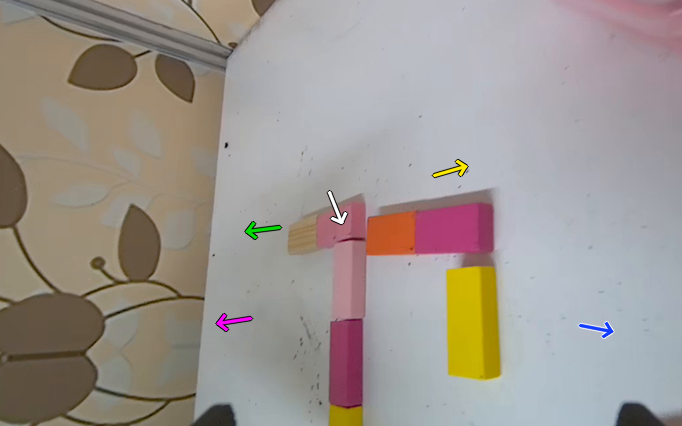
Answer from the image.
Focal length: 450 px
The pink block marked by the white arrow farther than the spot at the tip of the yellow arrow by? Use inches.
3.9
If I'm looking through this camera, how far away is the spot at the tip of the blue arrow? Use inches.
8.1
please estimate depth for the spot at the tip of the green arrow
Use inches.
24.7
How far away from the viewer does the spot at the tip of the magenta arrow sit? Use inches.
26.6
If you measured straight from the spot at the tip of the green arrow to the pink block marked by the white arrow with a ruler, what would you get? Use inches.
10.2
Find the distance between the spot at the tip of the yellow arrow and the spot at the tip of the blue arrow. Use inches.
5.4
